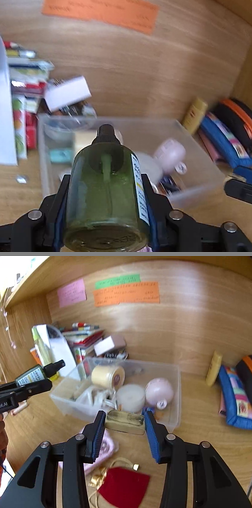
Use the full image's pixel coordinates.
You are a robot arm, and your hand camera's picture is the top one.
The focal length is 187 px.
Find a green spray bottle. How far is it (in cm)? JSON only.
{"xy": [106, 200], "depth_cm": 7.5}
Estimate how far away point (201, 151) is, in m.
0.288
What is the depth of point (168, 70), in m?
0.384
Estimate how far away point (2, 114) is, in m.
0.215
